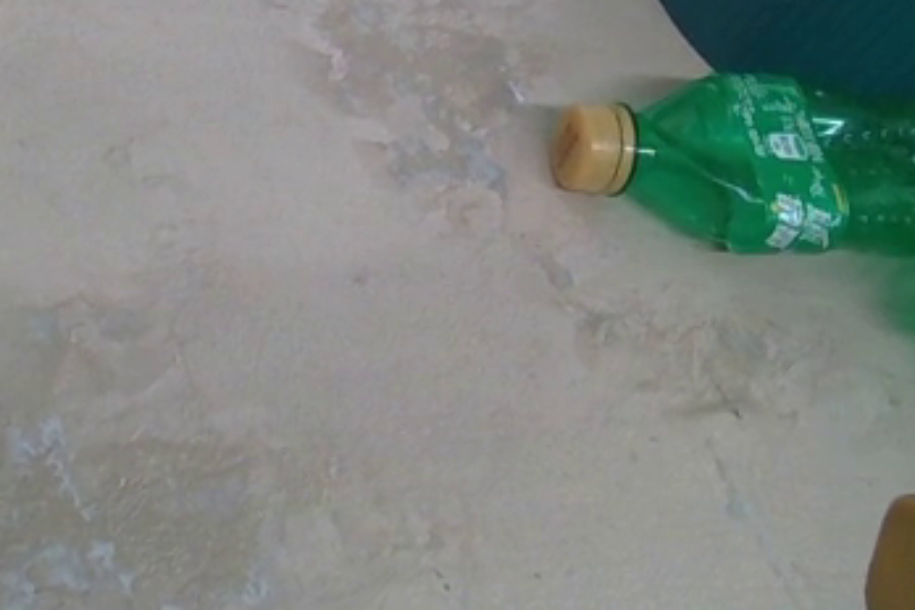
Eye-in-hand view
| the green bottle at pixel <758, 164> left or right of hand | right |
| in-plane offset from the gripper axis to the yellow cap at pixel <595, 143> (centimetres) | right by 8.2 / down by 6.8 |
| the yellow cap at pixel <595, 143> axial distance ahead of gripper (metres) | 0.244 |
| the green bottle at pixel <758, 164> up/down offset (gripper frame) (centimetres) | down by 7.6 |
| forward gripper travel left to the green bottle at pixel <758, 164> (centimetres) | 24.5 |
